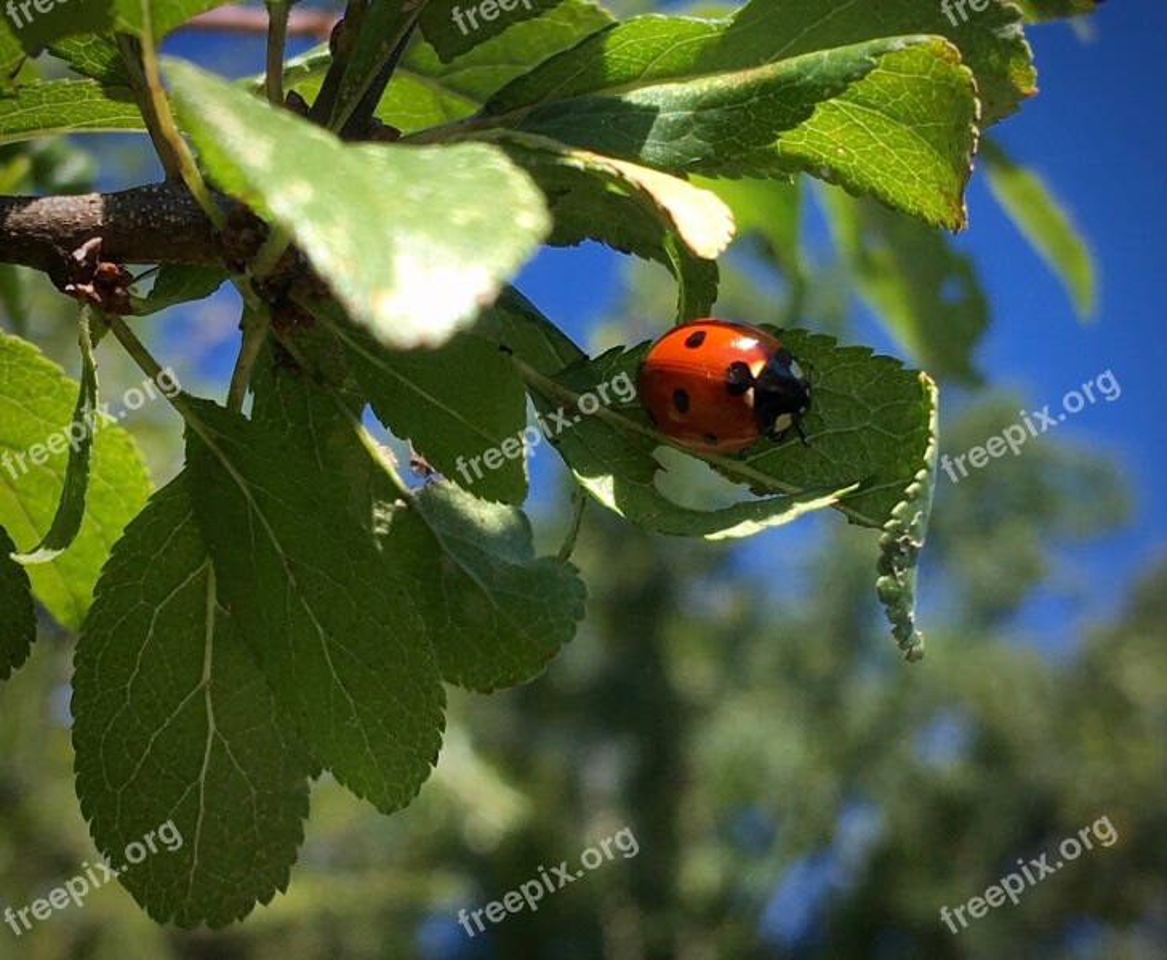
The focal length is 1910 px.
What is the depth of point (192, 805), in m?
0.081
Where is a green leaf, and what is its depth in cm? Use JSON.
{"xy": [181, 733], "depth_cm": 8.1}
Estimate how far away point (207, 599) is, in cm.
8.2
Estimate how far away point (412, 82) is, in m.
0.091
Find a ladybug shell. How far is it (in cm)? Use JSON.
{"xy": [721, 386], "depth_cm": 8.0}
